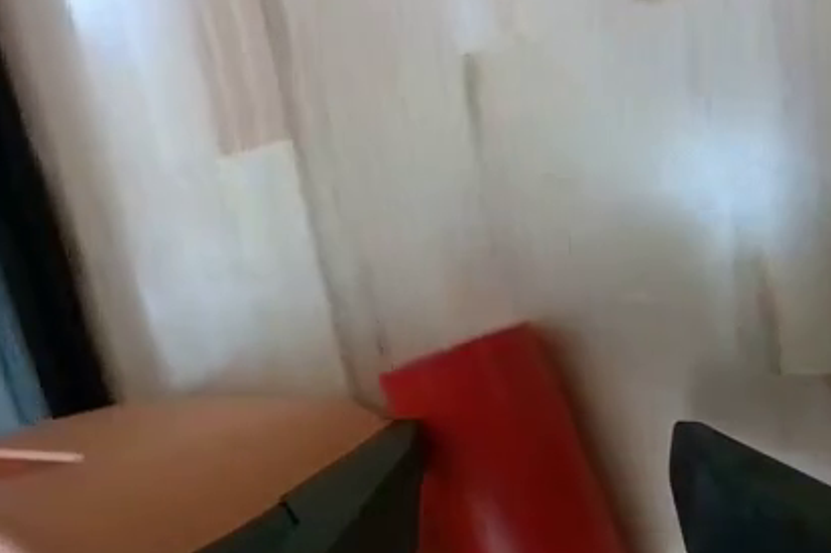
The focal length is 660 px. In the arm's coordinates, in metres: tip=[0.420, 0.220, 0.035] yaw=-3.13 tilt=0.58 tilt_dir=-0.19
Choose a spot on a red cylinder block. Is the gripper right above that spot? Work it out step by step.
Red cylinder block: pixel (517, 505)
Going straight down, the gripper lands at: (558, 448)
Offset right in the image ≈ -0.004 m
Offset up in the image ≈ -0.009 m
Image right, in the arm's axes = (cos(yaw), sin(yaw)) = (cos(-3.13), sin(-3.13)) = (-1.000, -0.012)
Image up, in the arm's axes = (-sin(yaw), cos(yaw)) = (0.012, -1.000)
Move = offset right · image right + offset up · image up = -0.004 · (-1.000, -0.012) + (-0.009) · (0.012, -1.000) = (0.004, 0.009) m
Target = tip + move = (0.420, 0.220) + (0.004, 0.009) = (0.424, 0.229) m
Distance to move = √(0.004² + 0.009²) = 0.010 m
Lined up (within 0.02 m)? 0.010 < 0.02, so yes
